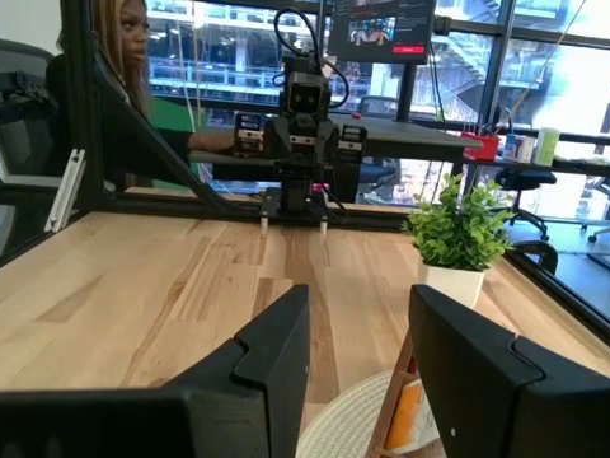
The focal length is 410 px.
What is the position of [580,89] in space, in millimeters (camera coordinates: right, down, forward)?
(2227, -1127, 3189)

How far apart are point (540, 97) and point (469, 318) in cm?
383.2

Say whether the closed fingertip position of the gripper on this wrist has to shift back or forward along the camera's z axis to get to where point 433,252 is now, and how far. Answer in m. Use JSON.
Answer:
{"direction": "forward", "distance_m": 0.337}

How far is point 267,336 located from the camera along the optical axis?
7.5 centimetres

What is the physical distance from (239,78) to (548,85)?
2.463 metres

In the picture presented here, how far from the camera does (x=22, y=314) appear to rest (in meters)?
0.438

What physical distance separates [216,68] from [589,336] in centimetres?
317.5

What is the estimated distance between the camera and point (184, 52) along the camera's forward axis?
10.297ft

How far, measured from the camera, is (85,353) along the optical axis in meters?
0.387

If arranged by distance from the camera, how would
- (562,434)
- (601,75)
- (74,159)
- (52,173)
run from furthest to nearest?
(601,75)
(52,173)
(74,159)
(562,434)

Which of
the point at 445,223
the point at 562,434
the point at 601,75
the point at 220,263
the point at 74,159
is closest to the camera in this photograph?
the point at 562,434

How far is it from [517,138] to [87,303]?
2456 millimetres

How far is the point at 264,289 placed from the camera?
0.529 metres

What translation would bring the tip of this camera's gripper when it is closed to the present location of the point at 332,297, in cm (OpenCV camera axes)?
(1.9, 6.8, 41.6)

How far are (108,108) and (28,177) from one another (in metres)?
0.260

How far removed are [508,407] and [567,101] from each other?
3.948m

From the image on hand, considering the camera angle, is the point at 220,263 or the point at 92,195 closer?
the point at 220,263

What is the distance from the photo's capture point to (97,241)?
2.100ft

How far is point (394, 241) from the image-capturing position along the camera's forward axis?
74.7 centimetres

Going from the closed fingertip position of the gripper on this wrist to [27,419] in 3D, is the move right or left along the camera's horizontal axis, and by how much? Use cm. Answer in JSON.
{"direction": "left", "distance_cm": 4.0}

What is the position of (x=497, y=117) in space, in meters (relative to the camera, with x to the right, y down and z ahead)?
(1.554, -0.896, 3.227)

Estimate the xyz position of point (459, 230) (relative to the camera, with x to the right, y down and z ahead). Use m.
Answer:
(0.168, 0.002, 0.438)

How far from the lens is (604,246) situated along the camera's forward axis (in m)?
3.314

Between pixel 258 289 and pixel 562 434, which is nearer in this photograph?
pixel 562 434

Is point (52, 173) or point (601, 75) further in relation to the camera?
point (601, 75)

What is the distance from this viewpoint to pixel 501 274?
0.632 m

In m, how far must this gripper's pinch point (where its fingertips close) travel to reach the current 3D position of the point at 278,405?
0.048
